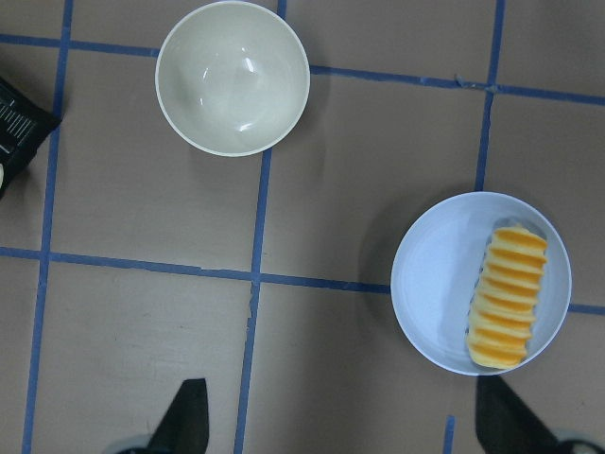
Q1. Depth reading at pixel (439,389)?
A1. 50.5 cm

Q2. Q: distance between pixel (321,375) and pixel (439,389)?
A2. 13.6 cm

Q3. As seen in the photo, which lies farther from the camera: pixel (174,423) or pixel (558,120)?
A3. pixel (558,120)

